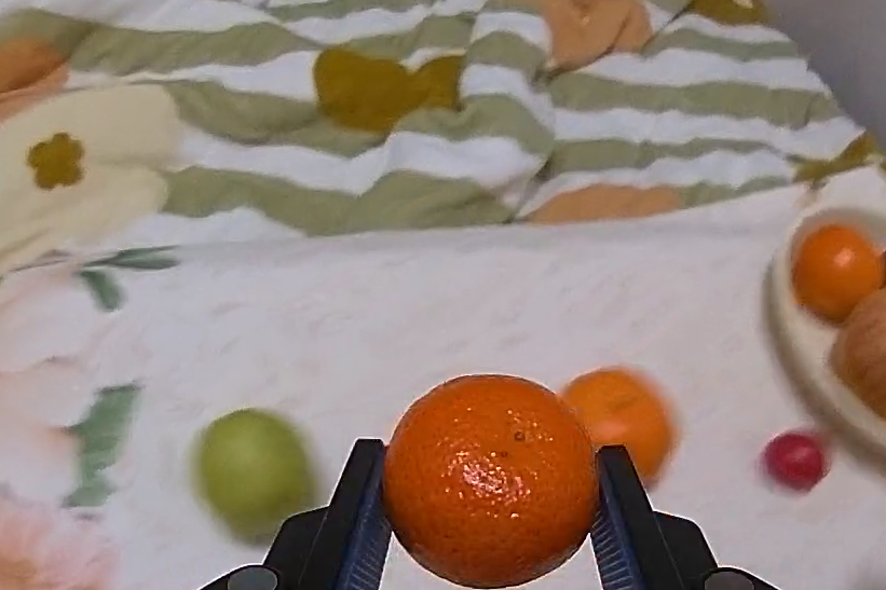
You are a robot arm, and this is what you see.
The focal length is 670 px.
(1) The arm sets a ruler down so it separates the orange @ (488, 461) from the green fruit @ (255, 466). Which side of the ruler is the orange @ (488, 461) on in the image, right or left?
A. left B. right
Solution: B
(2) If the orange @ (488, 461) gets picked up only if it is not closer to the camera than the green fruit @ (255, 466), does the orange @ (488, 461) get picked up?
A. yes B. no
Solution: B
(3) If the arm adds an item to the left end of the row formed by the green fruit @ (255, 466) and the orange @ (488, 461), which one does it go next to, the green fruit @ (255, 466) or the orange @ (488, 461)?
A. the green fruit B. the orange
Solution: A
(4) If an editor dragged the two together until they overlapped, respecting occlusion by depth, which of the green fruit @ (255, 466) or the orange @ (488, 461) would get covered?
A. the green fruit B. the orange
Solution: A
